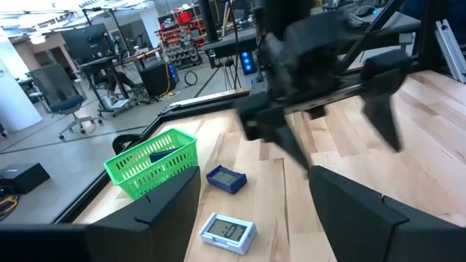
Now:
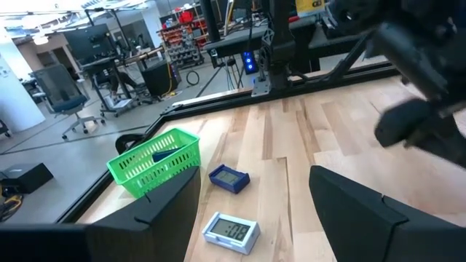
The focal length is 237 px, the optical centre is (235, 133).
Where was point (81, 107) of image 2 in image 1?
[79, 107]
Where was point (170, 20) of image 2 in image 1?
[169, 20]
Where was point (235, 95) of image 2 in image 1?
[233, 96]
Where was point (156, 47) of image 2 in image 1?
[154, 47]
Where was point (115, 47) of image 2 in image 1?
[113, 47]
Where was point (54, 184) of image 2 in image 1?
[50, 184]
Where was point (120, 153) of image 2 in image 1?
[117, 153]
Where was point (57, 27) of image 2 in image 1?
[55, 26]
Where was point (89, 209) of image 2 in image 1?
[86, 210]
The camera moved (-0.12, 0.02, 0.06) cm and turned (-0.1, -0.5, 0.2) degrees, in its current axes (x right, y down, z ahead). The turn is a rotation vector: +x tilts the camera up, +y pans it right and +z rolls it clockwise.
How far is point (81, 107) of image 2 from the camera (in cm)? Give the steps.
Match in image 1: (79, 107)
Lens distortion: small
Without the rotation = (79, 107) rotated by (0.1, 0.5, -0.2) degrees = (82, 107)
Disparity in x = 82 - 81 = 1 px, too small to triangulate
Estimated depth ≈ 373.6 cm
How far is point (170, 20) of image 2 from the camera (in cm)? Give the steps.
Match in image 1: (169, 20)
Lens distortion: small
Without the rotation = (169, 20) rotated by (0.1, 0.5, -0.2) degrees = (171, 20)
Disparity in x = 171 - 170 = 1 px, too small to triangulate
Estimated depth ≈ 493.8 cm
